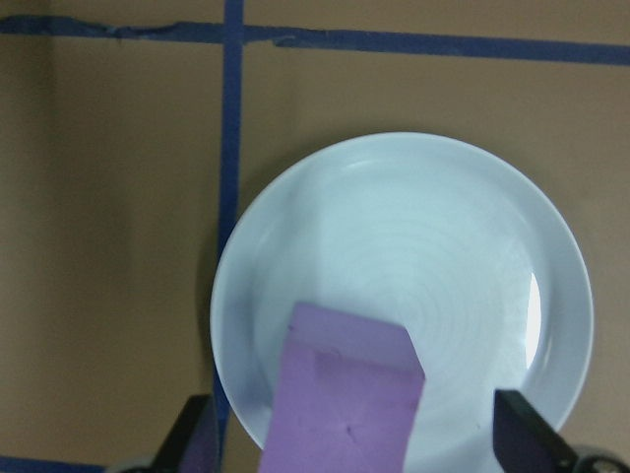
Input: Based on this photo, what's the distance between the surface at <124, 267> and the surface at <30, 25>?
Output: 134 mm
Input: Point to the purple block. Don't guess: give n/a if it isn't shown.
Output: <345, 404>
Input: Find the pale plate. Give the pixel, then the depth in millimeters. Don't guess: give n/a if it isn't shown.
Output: <463, 247>, 234 mm
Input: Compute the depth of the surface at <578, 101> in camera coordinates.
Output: 228 mm
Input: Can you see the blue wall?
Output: no
